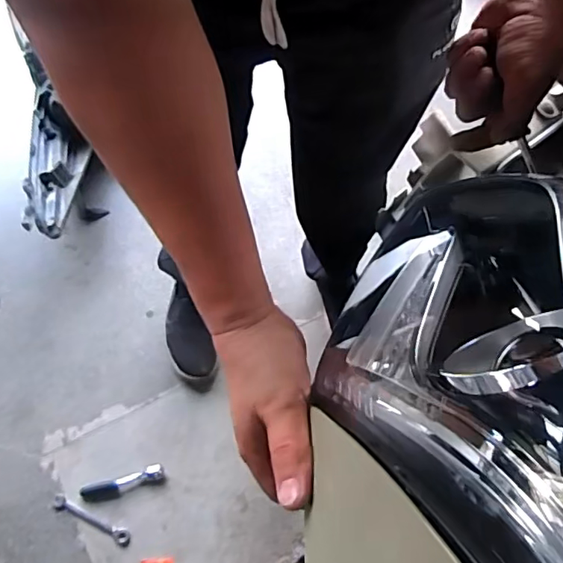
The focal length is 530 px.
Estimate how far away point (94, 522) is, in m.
0.984
